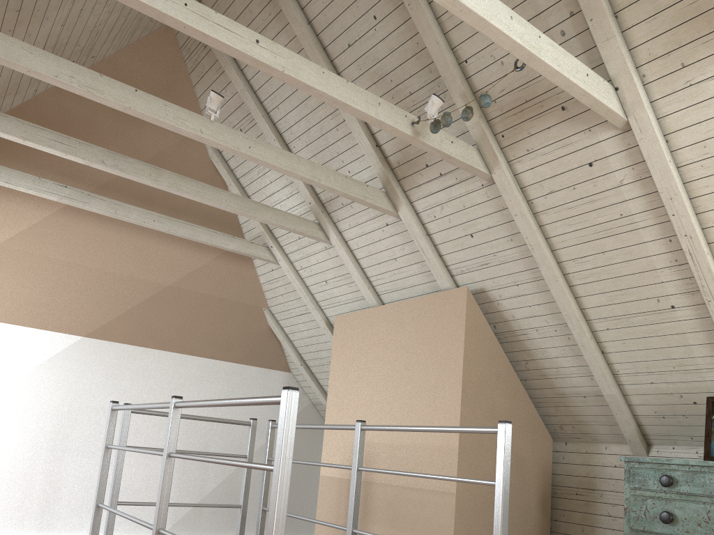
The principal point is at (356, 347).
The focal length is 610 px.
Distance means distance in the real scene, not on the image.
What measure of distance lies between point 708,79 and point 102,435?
3.77 meters

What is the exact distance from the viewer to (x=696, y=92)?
1.94 m

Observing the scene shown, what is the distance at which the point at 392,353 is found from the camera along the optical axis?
11.1 feet

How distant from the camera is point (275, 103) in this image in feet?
10.5

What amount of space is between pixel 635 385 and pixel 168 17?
93.6 inches

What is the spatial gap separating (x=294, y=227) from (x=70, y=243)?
1406mm

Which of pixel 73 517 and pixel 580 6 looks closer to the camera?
pixel 580 6

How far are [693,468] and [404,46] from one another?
1.99 meters

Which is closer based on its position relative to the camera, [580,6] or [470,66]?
[580,6]

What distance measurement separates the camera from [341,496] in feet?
11.6

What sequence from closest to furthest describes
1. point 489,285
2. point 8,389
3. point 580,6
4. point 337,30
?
point 580,6
point 337,30
point 489,285
point 8,389

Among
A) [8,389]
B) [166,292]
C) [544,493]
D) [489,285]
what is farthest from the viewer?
[166,292]

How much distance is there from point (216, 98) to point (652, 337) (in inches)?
81.1

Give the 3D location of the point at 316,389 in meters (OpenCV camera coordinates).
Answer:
(-0.31, 0.32, 4.74)

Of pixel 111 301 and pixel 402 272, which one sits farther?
pixel 111 301

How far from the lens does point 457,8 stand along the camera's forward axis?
1.65m

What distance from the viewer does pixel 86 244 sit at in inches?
147

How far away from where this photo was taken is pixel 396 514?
3.13m

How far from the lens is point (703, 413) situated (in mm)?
2663

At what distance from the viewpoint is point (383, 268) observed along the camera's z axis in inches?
135

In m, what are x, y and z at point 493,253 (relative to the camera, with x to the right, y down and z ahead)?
(0.64, -0.44, 2.87)

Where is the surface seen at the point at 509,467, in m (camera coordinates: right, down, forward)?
(0.48, 0.38, 1.94)

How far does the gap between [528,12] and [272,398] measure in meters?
1.62
